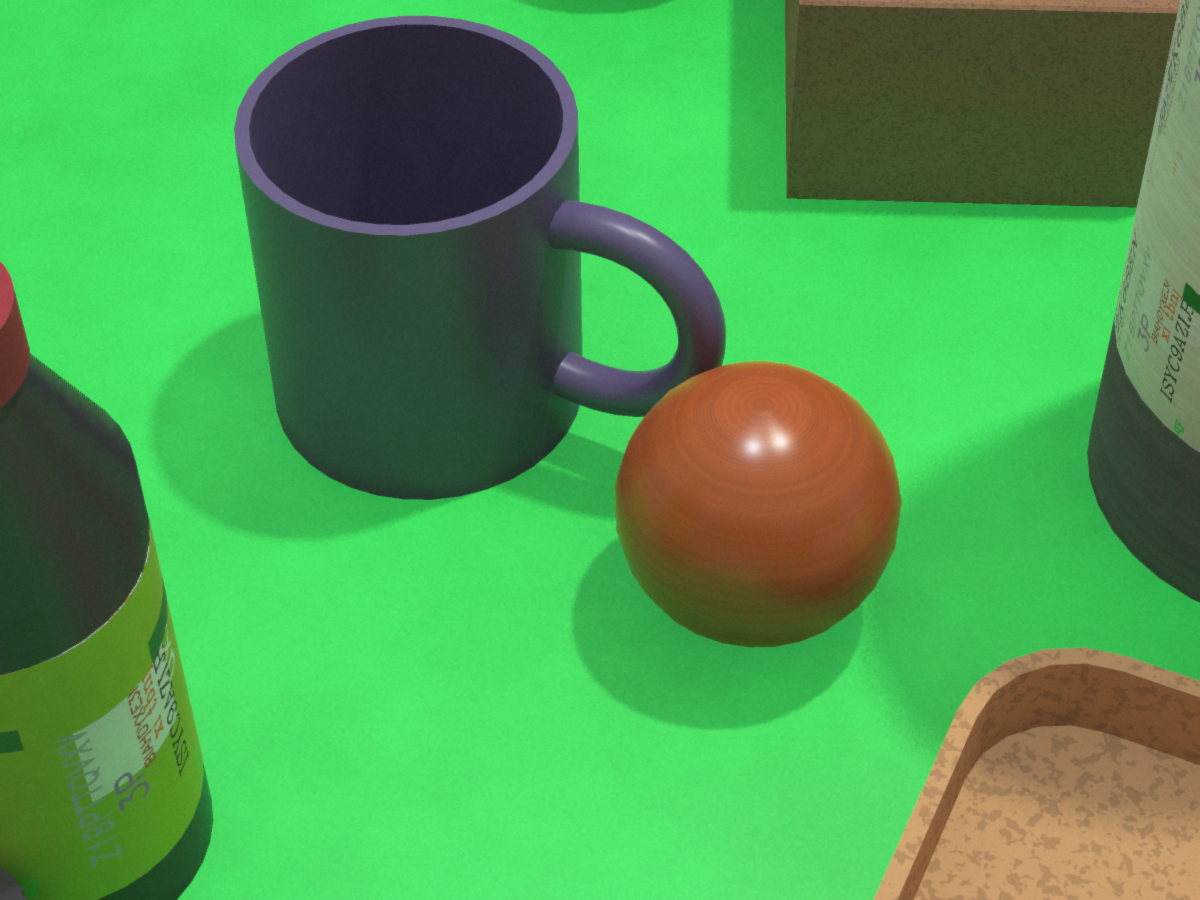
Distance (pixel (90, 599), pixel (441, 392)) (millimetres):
126
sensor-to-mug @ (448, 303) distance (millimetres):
469
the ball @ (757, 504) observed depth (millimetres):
443
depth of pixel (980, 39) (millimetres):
538
